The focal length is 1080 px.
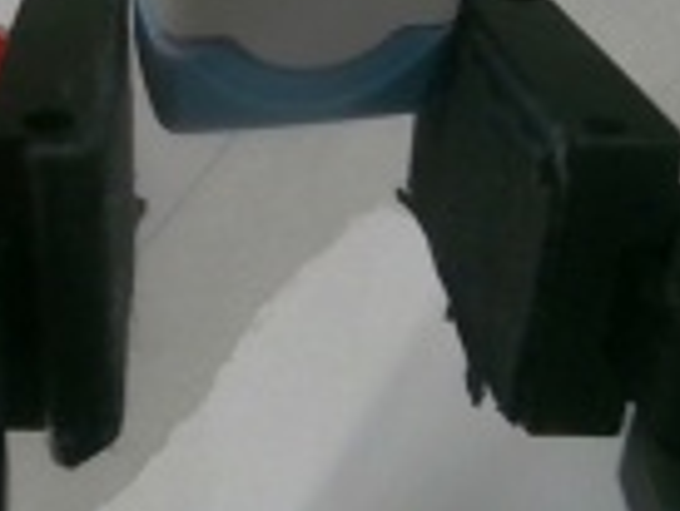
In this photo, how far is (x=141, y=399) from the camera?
0.16 meters

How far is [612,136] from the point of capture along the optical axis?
3.24 inches

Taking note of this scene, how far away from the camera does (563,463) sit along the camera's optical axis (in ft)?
0.50

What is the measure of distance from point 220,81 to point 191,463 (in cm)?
7.5

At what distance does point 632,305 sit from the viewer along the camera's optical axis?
86mm

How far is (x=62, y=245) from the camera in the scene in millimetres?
79

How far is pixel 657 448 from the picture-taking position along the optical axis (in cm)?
8.4

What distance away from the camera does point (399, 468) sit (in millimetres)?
154

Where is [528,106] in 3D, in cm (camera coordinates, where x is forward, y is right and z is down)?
(8.6, 1.4, -1.2)

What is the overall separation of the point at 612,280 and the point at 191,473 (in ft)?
0.28

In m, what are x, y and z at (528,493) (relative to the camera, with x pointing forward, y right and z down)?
(0.151, 0.024, 0.031)

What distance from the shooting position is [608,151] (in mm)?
81

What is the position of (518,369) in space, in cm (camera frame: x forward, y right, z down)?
(9.0, 1.4, 0.9)

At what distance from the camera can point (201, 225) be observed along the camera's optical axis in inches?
6.95
